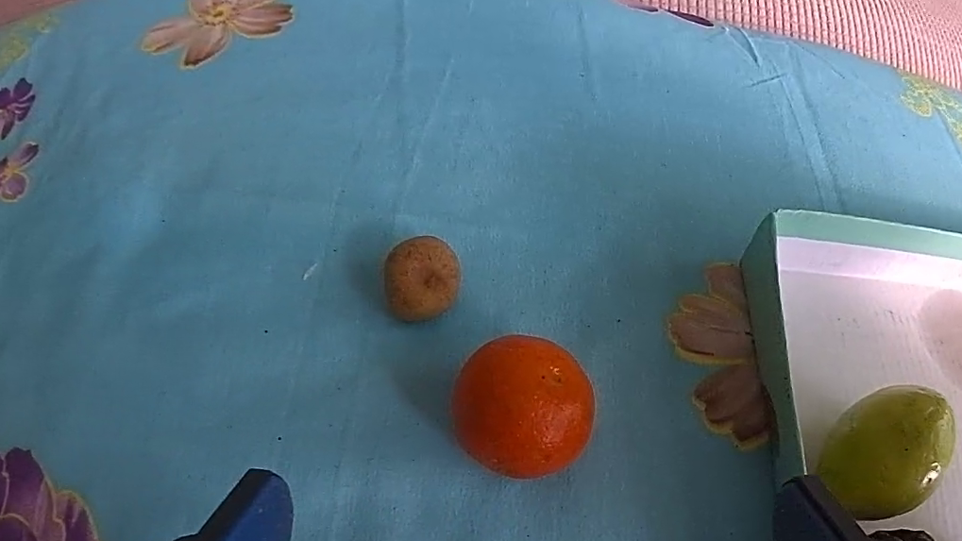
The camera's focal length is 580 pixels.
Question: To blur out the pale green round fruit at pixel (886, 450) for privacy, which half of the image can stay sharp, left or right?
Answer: Left

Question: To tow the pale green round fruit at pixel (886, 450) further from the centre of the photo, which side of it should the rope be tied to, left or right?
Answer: Right

